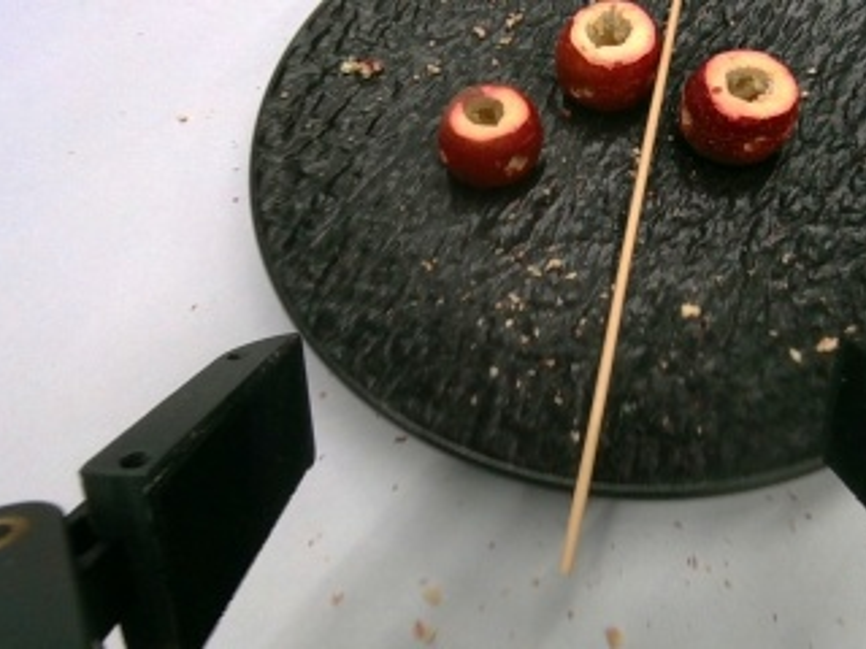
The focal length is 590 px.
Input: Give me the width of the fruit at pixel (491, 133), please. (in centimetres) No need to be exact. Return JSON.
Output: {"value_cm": 3}
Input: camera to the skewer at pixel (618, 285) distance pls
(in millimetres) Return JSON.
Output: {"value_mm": 153}
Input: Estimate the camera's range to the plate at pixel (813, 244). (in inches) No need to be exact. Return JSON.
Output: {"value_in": 6}
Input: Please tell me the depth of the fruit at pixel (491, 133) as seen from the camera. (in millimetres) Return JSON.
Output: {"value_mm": 157}
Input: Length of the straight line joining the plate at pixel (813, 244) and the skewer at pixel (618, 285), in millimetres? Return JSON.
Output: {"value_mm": 55}
